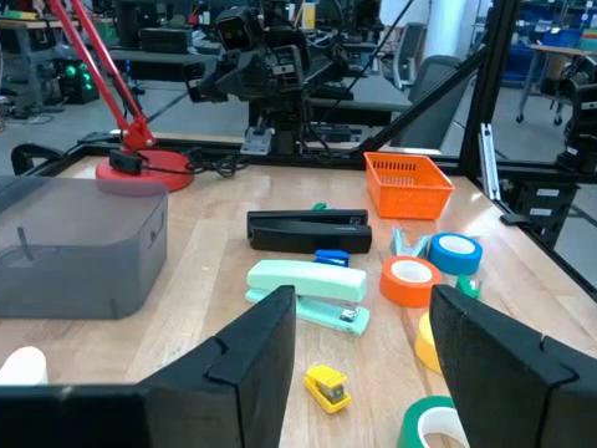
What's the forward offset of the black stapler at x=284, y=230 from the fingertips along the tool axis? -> The black stapler at x=284, y=230: 351 millimetres.
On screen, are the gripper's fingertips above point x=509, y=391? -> Yes.
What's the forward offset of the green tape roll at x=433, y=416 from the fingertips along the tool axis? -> The green tape roll at x=433, y=416: 120 millimetres.
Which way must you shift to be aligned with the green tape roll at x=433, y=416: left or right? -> Should be right.
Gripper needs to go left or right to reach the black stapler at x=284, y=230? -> I'm going with left.
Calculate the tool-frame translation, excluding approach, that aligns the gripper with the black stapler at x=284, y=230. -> The in-plane displacement from the gripper axis to the black stapler at x=284, y=230 amounts to 59 millimetres to the left and 111 millimetres down.
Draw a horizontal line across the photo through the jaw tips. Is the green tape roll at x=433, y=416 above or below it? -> The green tape roll at x=433, y=416 appears below the jaw tips in the photo.
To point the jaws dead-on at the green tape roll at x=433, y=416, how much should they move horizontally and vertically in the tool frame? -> The gripper should go 65 millimetres to the right and 162 millimetres down.
